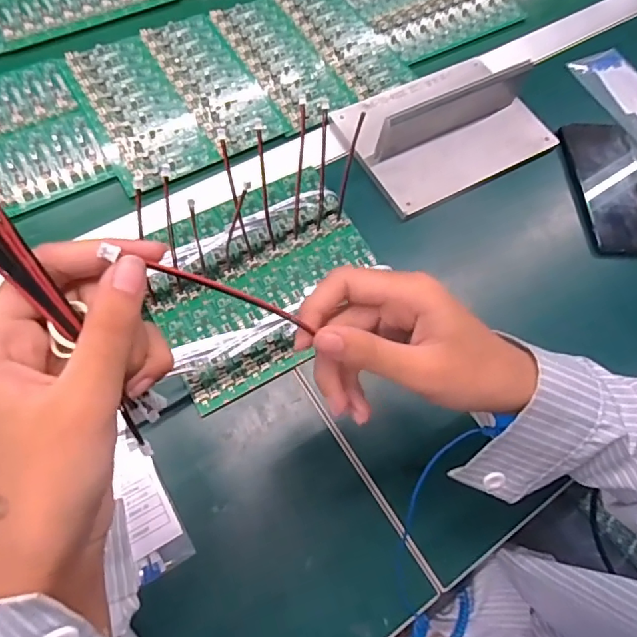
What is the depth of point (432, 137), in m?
0.488
